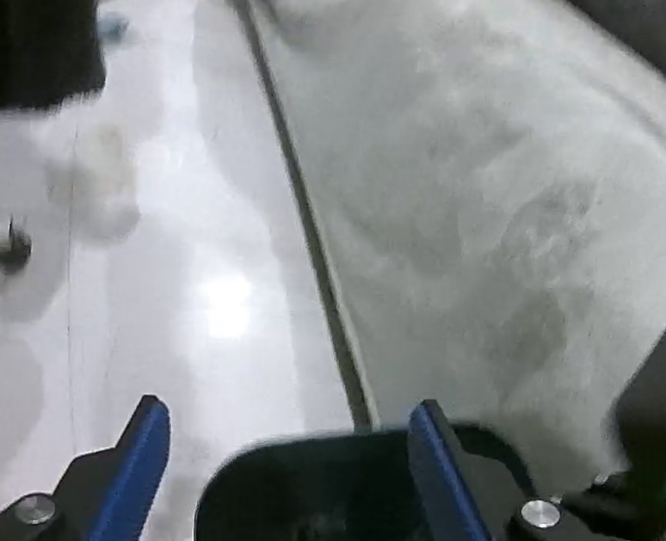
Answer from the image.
Say the depth of the spot at pixel (x=495, y=305). Use inches. Format: JSON
Answer:
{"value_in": 14.0}
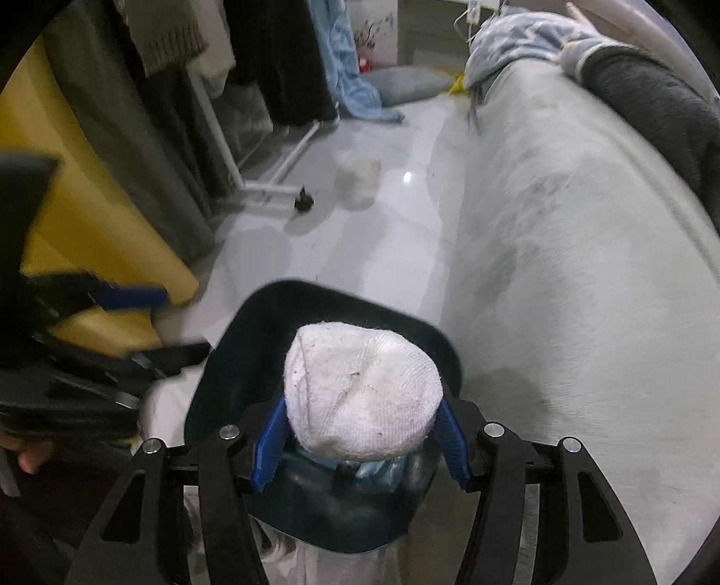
Say the depth of the dark teal bin near (x=234, y=343). Use inches. Format: JSON
Answer:
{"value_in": 10.2}
